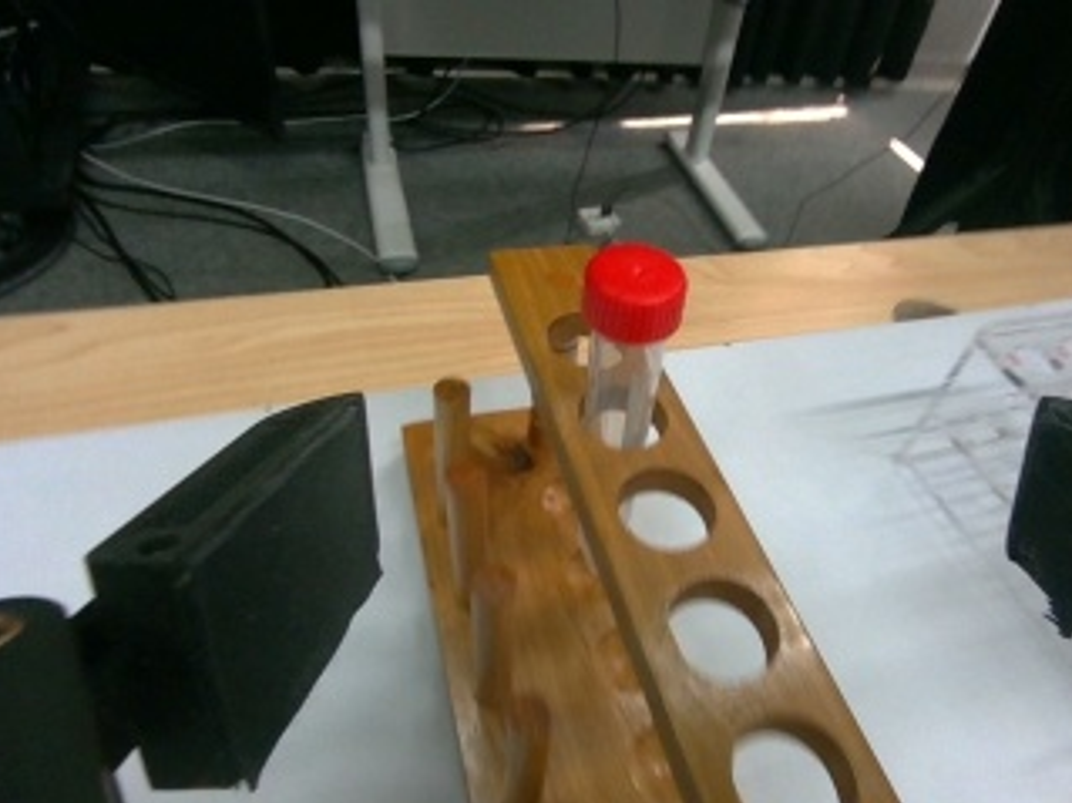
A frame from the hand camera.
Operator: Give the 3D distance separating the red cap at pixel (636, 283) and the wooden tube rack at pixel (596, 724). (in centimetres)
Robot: 12.3 cm.
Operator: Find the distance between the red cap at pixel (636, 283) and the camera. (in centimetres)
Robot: 14.4 cm.
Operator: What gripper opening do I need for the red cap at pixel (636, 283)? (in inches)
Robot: 0.8 in.
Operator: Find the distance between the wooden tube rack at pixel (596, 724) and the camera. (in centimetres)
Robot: 19.8 cm.
